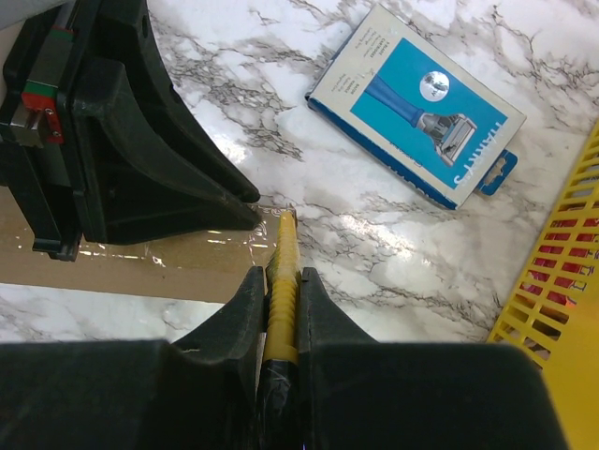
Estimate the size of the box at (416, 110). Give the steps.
Actual span ≈ 21.2 cm
Edge pixels: (339, 51), (504, 178)
Apparent span = sqrt((504 - 339)^2 + (178 - 51)^2) = 208 px
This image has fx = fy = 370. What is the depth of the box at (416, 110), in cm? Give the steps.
Distance = focal length * actual span / apparent span = 370 * 21.2 / 208 = 37.7 cm
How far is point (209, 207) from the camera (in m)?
0.188
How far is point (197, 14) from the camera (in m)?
0.387
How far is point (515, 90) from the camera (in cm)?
39.6
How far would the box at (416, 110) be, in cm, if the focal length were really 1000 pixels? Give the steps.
Distance = focal length * actual span / apparent span = 1000 * 21.2 / 208 = 101.9 cm
